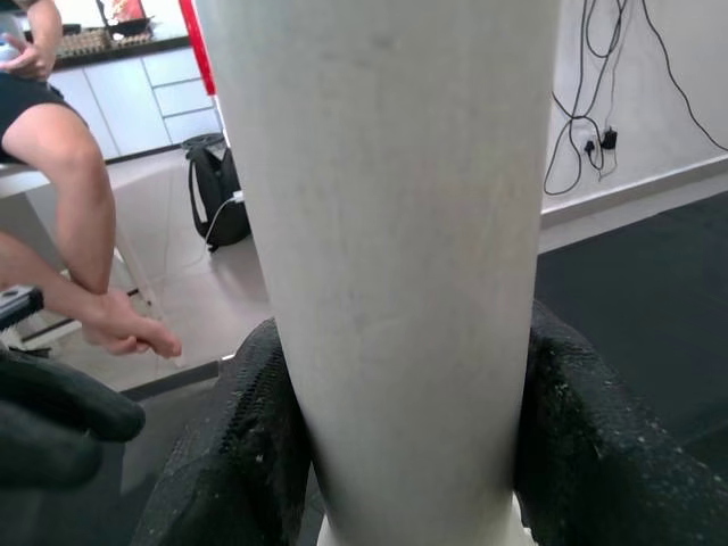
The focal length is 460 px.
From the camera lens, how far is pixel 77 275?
2.991 feet

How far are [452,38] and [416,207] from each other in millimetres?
18

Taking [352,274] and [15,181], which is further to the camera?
[15,181]

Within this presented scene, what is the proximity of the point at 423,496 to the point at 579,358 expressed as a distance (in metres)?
0.030

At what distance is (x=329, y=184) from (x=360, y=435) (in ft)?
0.110

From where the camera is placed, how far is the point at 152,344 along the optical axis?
101.5cm

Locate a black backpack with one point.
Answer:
[216, 200]

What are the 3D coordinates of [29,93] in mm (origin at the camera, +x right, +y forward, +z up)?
(-664, 899, 360)

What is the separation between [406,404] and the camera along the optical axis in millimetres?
58

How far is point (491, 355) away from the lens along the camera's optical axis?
58mm

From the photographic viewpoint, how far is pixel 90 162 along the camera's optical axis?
2.940ft

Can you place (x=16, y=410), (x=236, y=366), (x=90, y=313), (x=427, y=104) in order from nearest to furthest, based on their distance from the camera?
(x=427, y=104), (x=236, y=366), (x=16, y=410), (x=90, y=313)

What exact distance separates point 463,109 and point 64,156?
103.8 centimetres

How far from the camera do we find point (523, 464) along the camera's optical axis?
0.233 ft

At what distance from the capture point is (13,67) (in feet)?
2.958

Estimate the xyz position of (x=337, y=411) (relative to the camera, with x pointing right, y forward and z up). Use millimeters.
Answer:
(-3, 61, -18)

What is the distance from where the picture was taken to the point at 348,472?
0.219ft

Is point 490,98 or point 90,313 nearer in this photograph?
point 490,98
